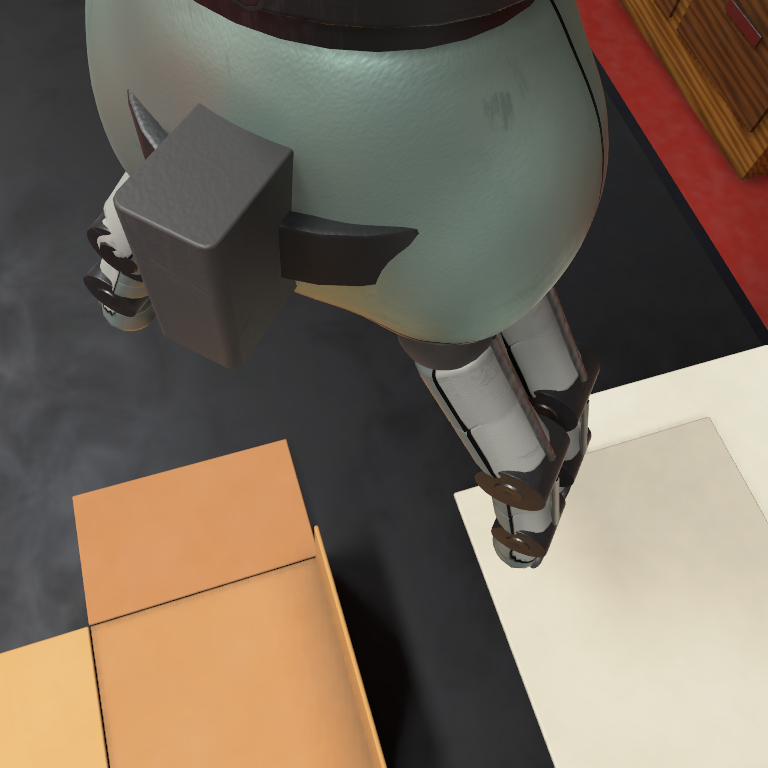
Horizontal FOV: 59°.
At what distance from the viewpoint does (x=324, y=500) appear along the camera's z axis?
0.541 meters

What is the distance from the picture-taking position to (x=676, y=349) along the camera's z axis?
62.8cm

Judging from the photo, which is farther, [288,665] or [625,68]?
[625,68]

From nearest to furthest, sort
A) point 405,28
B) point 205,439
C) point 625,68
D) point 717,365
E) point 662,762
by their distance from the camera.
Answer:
point 405,28 < point 662,762 < point 205,439 < point 717,365 < point 625,68

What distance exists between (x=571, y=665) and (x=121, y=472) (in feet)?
1.222

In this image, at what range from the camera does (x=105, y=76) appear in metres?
0.104

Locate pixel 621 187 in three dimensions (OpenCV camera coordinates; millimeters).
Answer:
(248, -205, 708)

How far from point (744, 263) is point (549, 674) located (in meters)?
1.603

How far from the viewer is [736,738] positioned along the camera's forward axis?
480mm

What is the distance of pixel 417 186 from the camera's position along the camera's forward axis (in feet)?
0.290

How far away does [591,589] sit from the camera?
1.695 feet

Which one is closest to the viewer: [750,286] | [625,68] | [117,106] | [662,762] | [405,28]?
[405,28]

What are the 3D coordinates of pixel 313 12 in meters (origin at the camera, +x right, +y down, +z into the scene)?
(-0.007, -0.036, 0.066)

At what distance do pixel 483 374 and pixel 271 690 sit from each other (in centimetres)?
42.1

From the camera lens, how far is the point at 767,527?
1.801 ft

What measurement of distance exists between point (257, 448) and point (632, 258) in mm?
408

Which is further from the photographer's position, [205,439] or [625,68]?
[625,68]

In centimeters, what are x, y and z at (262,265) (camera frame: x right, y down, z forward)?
(-1.7, -1.6, 9.3)

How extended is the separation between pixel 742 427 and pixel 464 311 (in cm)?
57.3

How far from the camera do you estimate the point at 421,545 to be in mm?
532

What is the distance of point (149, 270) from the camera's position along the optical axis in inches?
3.46

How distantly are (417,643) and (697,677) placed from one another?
206mm

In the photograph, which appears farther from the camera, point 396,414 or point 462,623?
point 396,414
